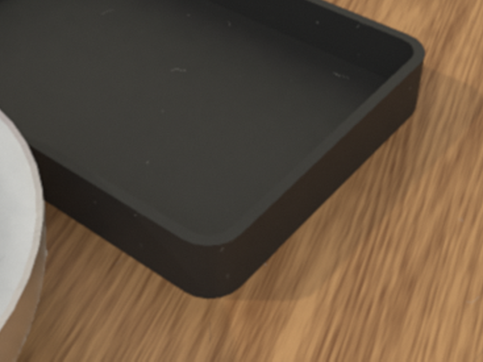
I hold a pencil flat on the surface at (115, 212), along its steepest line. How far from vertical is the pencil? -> Approx. 0 deg.
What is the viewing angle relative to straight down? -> Approx. 45 deg.
